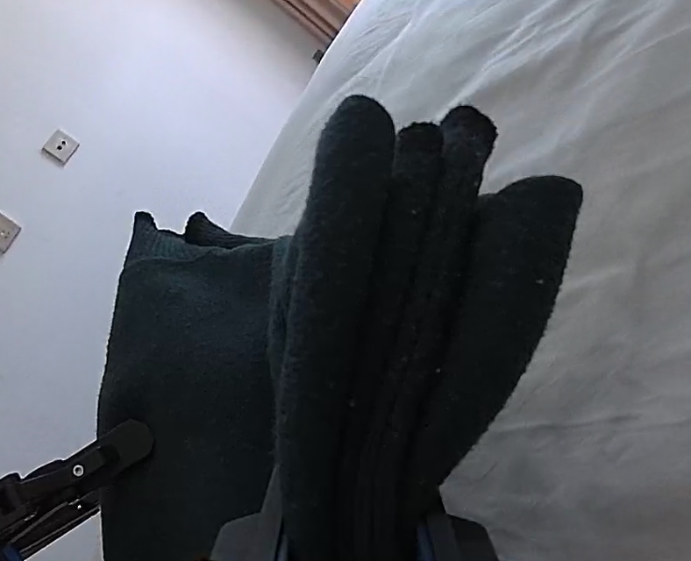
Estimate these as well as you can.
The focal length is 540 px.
1. Any idea how far the spot at pixel [658, 220] is from the spot at pixel [24, 269] in centimeters?
146 centimetres
2. Is the spot at pixel [24, 269] less than 70 centimetres away from where the picture was taken?
no
3. Which lies at a shorter distance from the camera: the spot at pixel [13, 160] or the spot at pixel [292, 529]?
the spot at pixel [292, 529]
4. Does the spot at pixel [658, 220] lie beyond 40 centimetres of the camera?
no
5. Hey, which is nearer the camera, the spot at pixel [601, 330] or the spot at pixel [304, 351]?
the spot at pixel [304, 351]
6. What is the true 3D distance from the spot at pixel [292, 529] to the spot at pixel [304, 351] in centimeters?
3 centimetres
7. I want to know how far the spot at pixel [355, 283] is from the camera. I need it in centimeters.
10 centimetres
